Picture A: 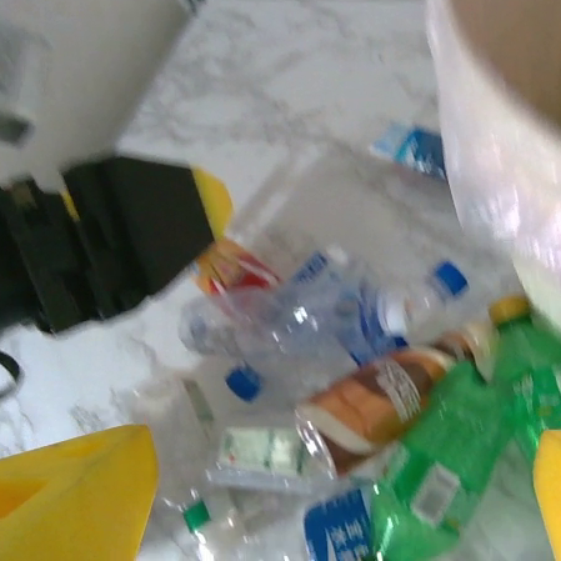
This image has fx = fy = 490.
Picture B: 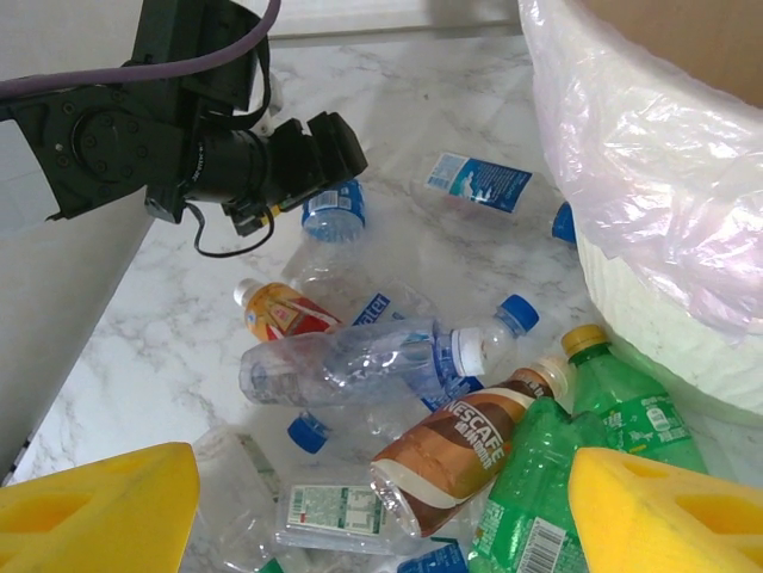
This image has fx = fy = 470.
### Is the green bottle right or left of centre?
Right.

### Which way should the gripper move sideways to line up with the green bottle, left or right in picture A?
Right.

